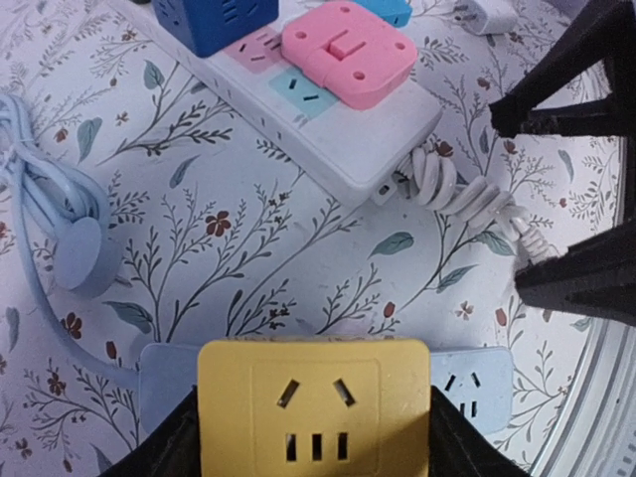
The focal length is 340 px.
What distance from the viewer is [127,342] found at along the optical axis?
0.152 metres

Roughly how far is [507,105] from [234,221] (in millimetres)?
142

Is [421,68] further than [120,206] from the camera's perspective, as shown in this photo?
Yes

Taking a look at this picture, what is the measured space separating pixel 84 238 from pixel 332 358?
0.125 meters

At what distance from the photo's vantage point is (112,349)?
0.150 metres

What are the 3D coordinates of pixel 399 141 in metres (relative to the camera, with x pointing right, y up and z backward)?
(0.042, 0.046, -0.161)

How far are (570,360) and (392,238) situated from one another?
0.491 feet

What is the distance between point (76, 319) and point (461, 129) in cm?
26.4

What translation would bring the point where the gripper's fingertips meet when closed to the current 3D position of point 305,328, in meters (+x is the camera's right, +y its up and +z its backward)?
(-0.005, 0.005, -0.069)

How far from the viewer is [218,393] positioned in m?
0.074

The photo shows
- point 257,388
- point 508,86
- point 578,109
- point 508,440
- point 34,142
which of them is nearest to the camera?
point 257,388

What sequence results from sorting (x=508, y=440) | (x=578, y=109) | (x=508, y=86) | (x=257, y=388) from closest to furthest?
(x=257, y=388) < (x=578, y=109) < (x=508, y=440) < (x=508, y=86)

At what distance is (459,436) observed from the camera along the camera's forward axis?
0.063 m

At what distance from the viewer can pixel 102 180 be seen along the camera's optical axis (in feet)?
0.574

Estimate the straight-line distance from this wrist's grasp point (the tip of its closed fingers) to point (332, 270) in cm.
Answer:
8.6

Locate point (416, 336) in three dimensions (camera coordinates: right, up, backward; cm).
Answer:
(5.3, -5.4, -16.6)

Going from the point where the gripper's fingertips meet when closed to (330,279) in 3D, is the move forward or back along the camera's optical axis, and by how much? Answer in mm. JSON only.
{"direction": "forward", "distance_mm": 77}

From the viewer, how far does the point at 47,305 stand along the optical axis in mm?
151

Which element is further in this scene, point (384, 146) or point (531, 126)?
point (384, 146)

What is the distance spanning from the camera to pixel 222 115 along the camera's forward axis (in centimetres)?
19.3

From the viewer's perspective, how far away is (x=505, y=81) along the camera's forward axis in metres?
0.225

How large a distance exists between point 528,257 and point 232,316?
17.8 cm

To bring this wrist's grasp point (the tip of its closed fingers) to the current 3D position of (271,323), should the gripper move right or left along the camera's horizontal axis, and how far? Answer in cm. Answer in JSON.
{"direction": "left", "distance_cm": 2.2}

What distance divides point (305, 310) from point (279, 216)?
5.1 centimetres

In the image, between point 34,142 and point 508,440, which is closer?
point 508,440

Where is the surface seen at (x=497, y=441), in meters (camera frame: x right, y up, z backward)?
(0.106, -0.120, -0.151)

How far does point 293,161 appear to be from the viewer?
7.37 inches
